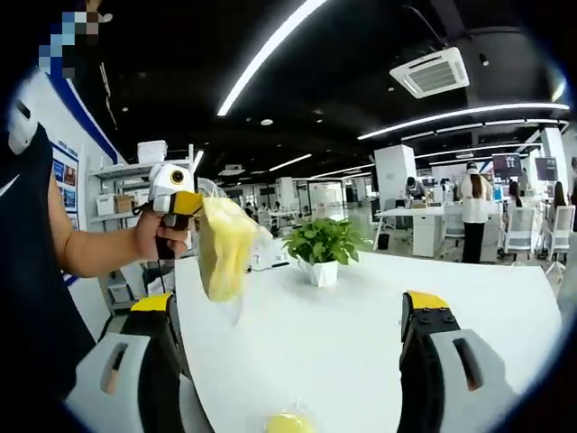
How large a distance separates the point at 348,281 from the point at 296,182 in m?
5.10

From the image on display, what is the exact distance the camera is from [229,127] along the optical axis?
10.851 ft

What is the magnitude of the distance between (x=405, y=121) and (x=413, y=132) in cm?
127.9

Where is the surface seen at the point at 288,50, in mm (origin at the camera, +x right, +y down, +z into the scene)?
(-22, -1747, 1477)

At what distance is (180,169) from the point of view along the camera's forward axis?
28.3 centimetres

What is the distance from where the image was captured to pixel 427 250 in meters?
2.44

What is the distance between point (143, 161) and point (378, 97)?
3480mm

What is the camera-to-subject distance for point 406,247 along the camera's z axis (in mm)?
3209

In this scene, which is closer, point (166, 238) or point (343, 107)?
point (166, 238)

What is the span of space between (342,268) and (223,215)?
38.16 inches

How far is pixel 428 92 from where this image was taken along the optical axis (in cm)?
160.3

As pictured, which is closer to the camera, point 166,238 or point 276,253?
point 166,238

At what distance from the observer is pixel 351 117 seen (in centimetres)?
321.6

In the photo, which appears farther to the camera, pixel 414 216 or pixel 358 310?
pixel 414 216

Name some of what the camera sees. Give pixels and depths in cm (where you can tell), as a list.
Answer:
- clear plastic bag [225,248]
- potted plant [323,248]: 73.7 cm
- white counter [361,316]: 54.7 cm
- small yellow block [288,422]

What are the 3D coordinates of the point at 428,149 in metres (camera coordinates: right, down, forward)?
(4.583, -2.113, 4.797)

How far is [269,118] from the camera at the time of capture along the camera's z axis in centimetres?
317.1

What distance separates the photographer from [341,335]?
47.1 cm
